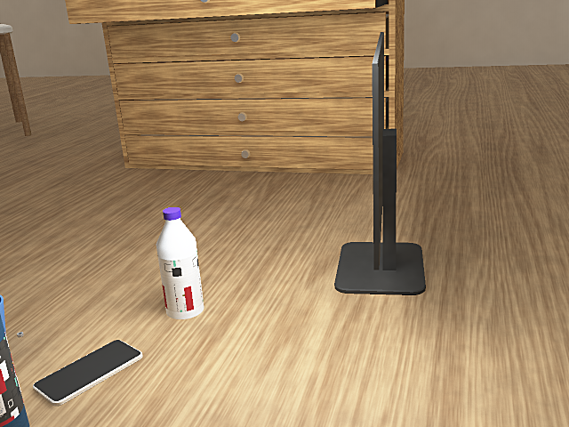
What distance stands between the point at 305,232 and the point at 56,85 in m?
3.278

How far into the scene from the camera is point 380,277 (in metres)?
1.144

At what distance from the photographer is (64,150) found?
2314 mm

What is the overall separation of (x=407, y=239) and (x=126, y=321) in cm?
62.9

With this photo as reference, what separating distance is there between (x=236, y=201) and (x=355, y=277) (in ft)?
1.899

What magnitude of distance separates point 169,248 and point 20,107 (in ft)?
6.171

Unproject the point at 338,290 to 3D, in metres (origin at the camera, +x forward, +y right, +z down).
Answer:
(1.121, 0.101, 0.145)

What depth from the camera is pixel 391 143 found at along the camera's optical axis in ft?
3.545

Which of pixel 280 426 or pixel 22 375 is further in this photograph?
pixel 22 375

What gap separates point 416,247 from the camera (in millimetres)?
1262

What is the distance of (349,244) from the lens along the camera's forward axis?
1.301m

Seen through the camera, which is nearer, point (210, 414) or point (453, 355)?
point (210, 414)

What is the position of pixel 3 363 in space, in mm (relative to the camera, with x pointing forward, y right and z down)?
(752, -355, 189)

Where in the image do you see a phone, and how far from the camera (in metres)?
(86, 372), 0.918 metres

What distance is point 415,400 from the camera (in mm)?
821

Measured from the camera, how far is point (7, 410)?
76.5 cm

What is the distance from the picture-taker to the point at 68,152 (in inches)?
89.87

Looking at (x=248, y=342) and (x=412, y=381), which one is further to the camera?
(x=248, y=342)
